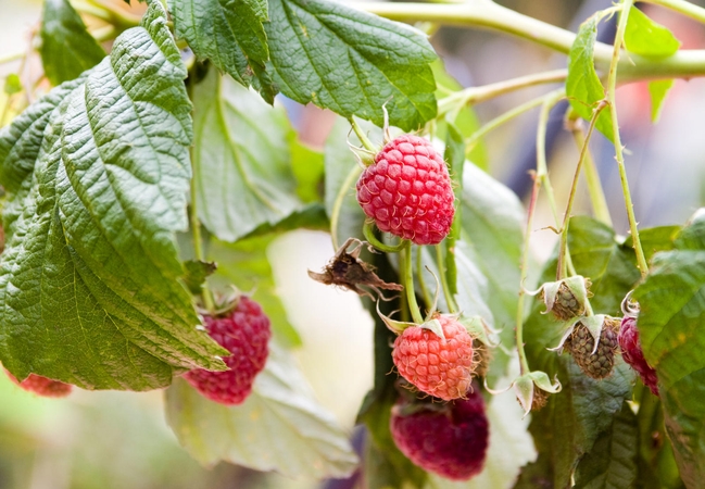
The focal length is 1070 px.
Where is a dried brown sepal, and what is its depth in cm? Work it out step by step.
Position in the image: (353, 273)
Opposite edges: (309, 271), (402, 289)
Span in the image = √((402 − 309)² + (289 − 271)²) = 95 px
True span ≈ 2.1 cm
Distance from the camera = focal length × true span / span in the image = 1070 × 2.1 / 95 = 23.7 cm
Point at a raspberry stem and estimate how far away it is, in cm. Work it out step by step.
Position in the image: (573, 191)
Opposite edges: (557, 278), (603, 100)
Span in the image = √((603 − 557)² + (278 − 100)²) = 184 px
True span ≈ 3.8 cm
Distance from the camera = focal length × true span / span in the image = 1070 × 3.8 / 184 = 22.1 cm
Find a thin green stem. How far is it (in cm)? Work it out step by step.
Position in the image: (524, 276)
Opposite edges: (521, 374), (534, 174)
Span in the image = √((534 − 521)² + (374 − 174)²) = 200 px
True span ≈ 4.2 cm
Distance from the camera = focal length × true span / span in the image = 1070 × 4.2 / 200 = 22.5 cm
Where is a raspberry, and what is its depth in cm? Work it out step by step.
Position in the image: (408, 191)
Opposite edges: (389, 142), (430, 243)
Span in the image = √((430 − 389)² + (243 − 142)²) = 109 px
True span ≈ 2.2 cm
Distance from the camera = focal length × true span / span in the image = 1070 × 2.2 / 109 = 21.6 cm
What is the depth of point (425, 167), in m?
0.22
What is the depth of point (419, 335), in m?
0.22
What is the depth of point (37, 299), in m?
0.22
